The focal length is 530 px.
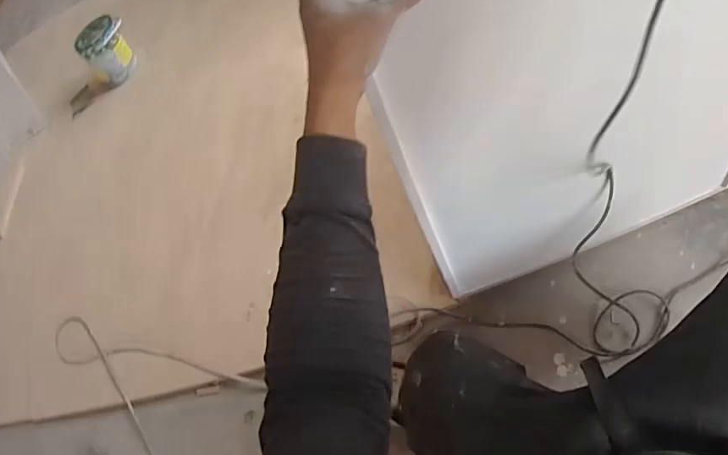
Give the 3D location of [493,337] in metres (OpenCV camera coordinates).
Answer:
(0.221, 0.198, 0.900)

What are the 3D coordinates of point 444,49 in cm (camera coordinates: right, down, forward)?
(7.1, -16.3, 45.6)

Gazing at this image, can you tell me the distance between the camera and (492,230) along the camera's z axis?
0.747 meters

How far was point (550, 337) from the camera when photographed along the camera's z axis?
2.873 feet

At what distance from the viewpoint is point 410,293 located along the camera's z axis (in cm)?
96.1

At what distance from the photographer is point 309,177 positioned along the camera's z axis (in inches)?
16.08

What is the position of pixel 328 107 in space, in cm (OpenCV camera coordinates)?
(-2.9, -9.0, 39.7)

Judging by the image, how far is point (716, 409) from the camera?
445mm

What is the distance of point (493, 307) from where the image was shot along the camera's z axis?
93.0 cm

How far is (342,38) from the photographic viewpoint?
0.383 metres

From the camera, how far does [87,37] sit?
1395 millimetres

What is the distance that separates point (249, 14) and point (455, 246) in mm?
1047

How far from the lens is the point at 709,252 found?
2.736ft

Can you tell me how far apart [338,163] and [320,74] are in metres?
0.071
